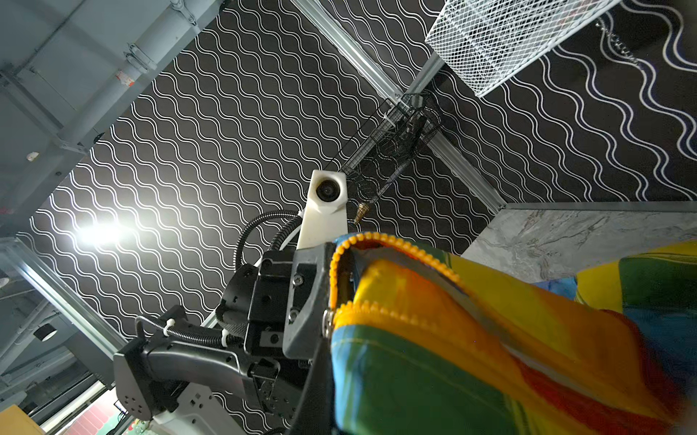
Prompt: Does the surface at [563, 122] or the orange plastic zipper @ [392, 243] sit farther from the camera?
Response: surface at [563, 122]

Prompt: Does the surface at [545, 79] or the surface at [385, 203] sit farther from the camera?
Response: surface at [385, 203]

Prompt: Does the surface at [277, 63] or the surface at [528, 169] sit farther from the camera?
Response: surface at [277, 63]

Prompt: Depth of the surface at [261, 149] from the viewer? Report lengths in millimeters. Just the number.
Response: 697

